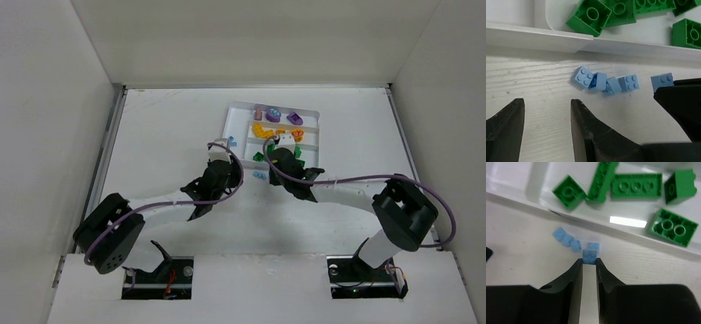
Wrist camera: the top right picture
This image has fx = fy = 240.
Please verify whether the lens is less than 0.079 m from the tray wall at <497, 28>. Reply YES or NO.

NO

Can you tell how far the surface at <539, 125> is from the camera? Roughly is fine.

0.21 m

How far are the surface at <520, 72> and the tray wall at <497, 28> from each other? Roughly is fine.

0.06 m

What's the depth of the surface at <500, 3> in this frame? Roughly is fine.

0.21 m

0.5 m: is the surface at <520, 72> farther than that from the camera? Reply YES or NO.

NO

